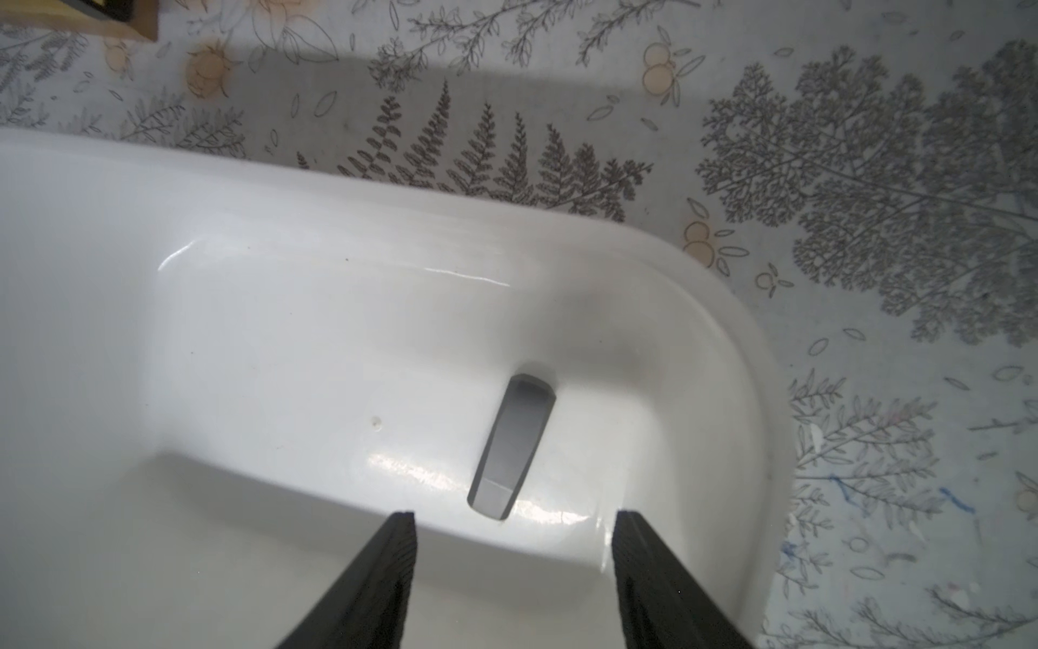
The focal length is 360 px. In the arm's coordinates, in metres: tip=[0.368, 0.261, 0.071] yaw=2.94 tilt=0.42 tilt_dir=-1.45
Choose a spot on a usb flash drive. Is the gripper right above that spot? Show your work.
Usb flash drive: at (511, 446)
Spot straight below the gripper: (533, 455)
Offset right in the image ≈ -0.009 m
Offset up in the image ≈ 0.002 m
Image right, in the arm's axes = (cos(yaw), sin(yaw)) = (cos(2.94), sin(2.94)) = (-0.980, 0.200)
Image up, in the arm's axes = (-sin(yaw), cos(yaw)) = (-0.200, -0.980)
Move = offset right · image right + offset up · image up = -0.009 · (-0.980, 0.200) + 0.002 · (-0.200, -0.980) = (0.008, -0.004) m
Goal = tip + move = (0.368, 0.261) + (0.008, -0.004) = (0.376, 0.257) m
Length of the move = √(0.008² + (-0.004)²) = 0.009 m
Lined up (within 0.02 m)? 0.009 < 0.02, so yes
